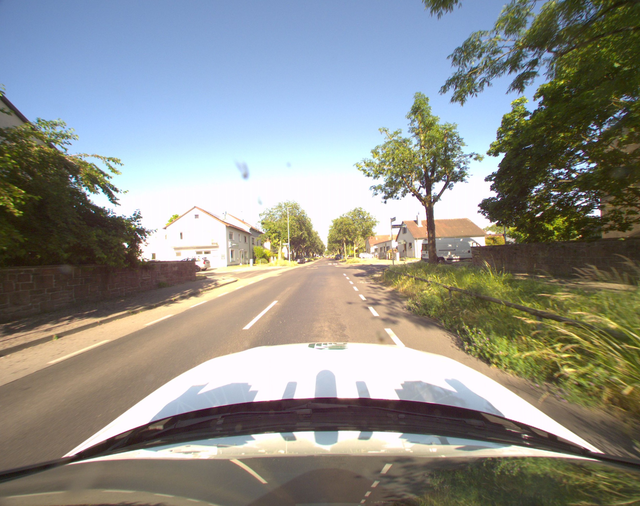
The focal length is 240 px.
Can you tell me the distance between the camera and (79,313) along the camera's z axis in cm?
706

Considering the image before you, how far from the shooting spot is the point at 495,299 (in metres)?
4.37

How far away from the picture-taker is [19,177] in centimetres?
722

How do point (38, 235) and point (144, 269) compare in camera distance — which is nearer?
point (38, 235)

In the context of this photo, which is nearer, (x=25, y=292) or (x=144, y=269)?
(x=25, y=292)

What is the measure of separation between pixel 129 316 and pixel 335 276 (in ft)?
33.0

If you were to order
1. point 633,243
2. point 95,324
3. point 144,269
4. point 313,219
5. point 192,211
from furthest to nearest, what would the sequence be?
1. point 313,219
2. point 192,211
3. point 144,269
4. point 633,243
5. point 95,324

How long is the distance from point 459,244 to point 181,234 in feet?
127

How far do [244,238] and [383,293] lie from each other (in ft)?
131

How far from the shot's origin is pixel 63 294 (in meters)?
7.78

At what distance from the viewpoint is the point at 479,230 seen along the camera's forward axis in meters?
34.6

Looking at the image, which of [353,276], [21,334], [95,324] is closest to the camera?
[21,334]

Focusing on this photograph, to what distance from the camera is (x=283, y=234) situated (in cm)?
3844

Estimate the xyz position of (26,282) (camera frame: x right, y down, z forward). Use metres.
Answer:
(-8.49, 0.87, 6.81)

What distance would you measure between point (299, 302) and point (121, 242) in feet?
20.9

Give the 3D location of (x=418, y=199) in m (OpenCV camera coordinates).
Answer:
(4.75, -2.62, 12.12)

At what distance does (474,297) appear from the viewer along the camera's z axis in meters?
5.05

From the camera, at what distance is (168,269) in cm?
1297

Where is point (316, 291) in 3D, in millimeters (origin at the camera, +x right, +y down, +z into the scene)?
(-324, 1558, 9402)

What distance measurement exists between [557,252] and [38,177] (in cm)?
1813

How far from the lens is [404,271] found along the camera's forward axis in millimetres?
10849

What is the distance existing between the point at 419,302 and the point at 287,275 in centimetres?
1226

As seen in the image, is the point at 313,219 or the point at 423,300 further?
the point at 313,219
